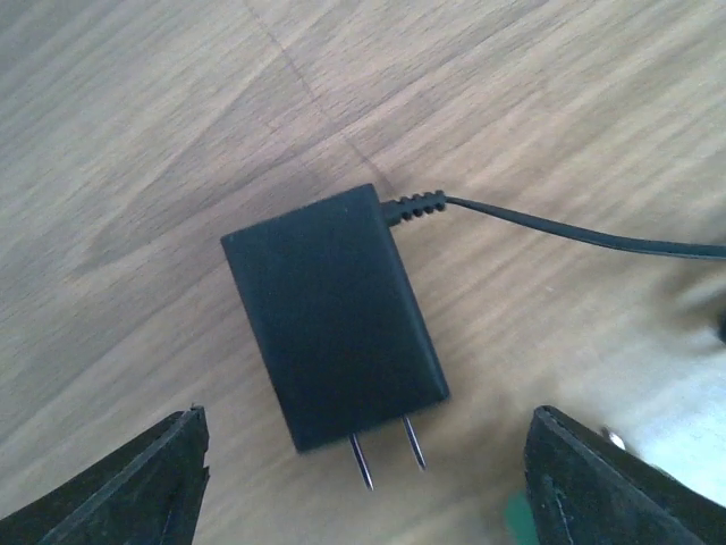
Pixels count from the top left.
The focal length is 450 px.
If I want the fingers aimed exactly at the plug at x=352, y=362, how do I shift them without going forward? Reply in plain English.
Aligning the claw with the plug at x=352, y=362 in the gripper frame takes 0.3 cm to the left and 1.7 cm up.
